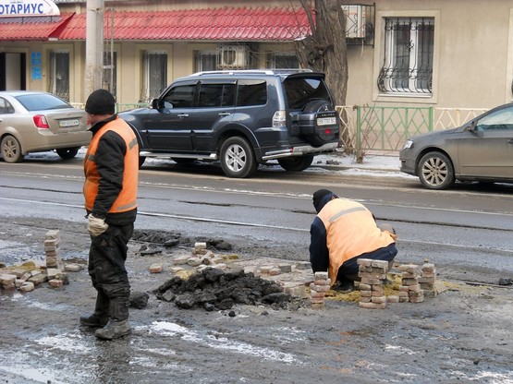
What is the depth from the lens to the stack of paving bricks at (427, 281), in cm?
855.5
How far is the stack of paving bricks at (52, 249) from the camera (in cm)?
928.9
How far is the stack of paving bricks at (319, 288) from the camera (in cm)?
810.2
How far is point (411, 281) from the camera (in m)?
8.320
